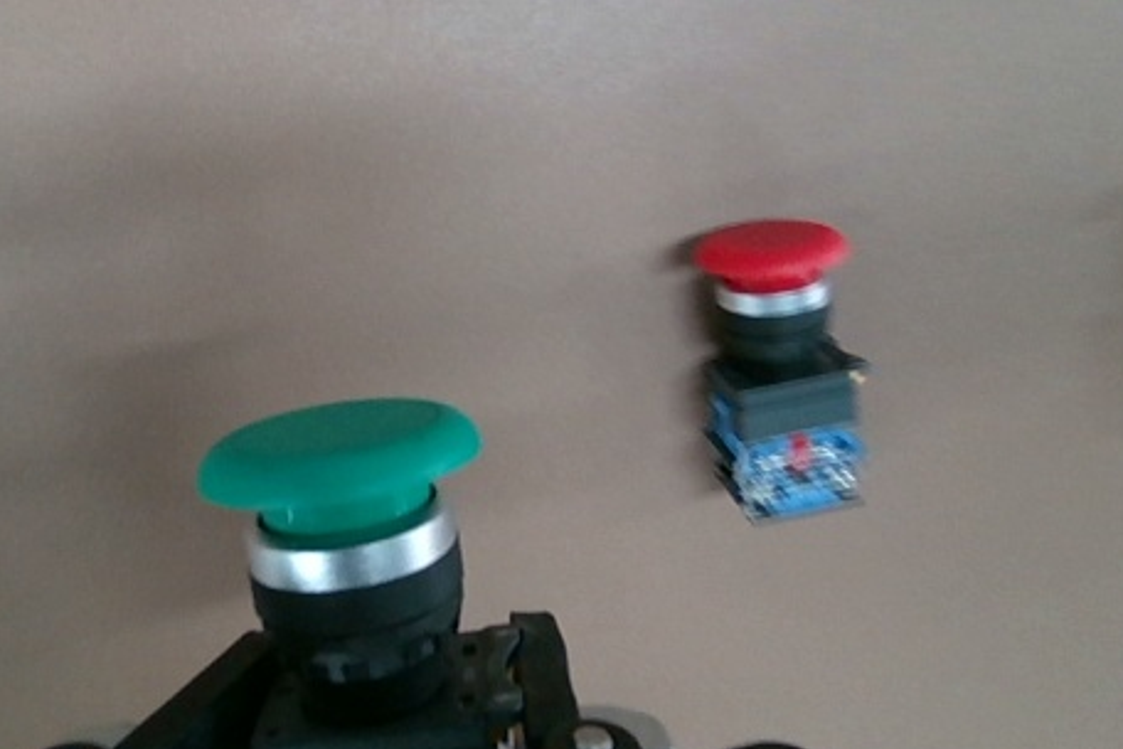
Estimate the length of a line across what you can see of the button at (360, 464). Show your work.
True span ~ 3.8 cm
Edges: (197, 481), (476, 453)
Span in pixels = sqrt((476 - 197)**2 + (481 - 453)**2) = 280 px
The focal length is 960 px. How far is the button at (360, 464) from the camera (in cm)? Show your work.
Depth = focal length * true span / span in pixels = 960 * 3.8 / 280 = 13.0 cm
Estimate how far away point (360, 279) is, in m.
0.258
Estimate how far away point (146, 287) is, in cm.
25.4
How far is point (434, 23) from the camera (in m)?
0.242
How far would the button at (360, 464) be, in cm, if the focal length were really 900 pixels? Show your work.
Depth = focal length * true span / span in pixels = 900 * 3.8 / 280 = 12.2 cm
